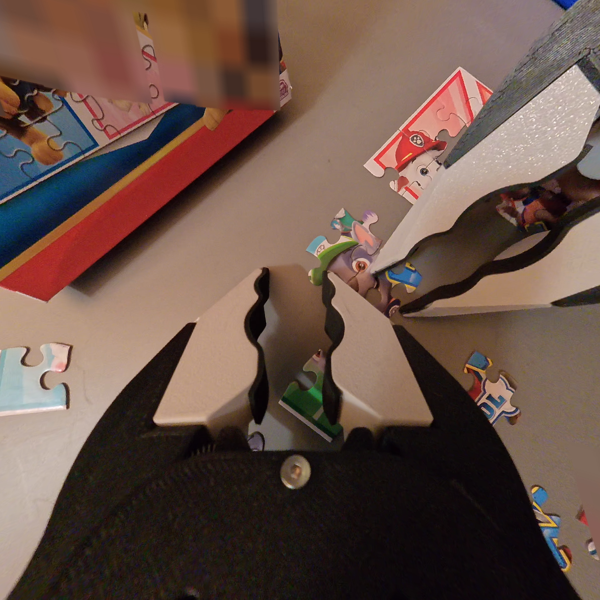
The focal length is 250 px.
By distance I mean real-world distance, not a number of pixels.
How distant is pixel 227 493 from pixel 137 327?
12.5cm

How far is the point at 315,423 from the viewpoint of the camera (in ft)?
0.463

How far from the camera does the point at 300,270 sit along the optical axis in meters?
0.156

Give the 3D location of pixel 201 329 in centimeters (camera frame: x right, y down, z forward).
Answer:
(-3.6, 1.1, 9.1)

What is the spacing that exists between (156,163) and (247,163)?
0.194 ft

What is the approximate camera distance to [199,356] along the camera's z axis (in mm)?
81

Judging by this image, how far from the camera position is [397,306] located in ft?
0.514

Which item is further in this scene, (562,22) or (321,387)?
(321,387)

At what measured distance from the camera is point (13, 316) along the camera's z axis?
0.450ft

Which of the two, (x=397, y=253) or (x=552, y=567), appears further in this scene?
(x=397, y=253)

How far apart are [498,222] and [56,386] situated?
0.933 feet

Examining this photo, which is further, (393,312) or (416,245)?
(393,312)

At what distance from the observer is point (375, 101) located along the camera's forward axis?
0.180m

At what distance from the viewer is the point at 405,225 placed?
0.126 metres

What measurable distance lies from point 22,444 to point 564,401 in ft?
0.999

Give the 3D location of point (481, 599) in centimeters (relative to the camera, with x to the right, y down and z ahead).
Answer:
(2.6, 4.4, 3.7)

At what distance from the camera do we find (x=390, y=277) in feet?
0.523
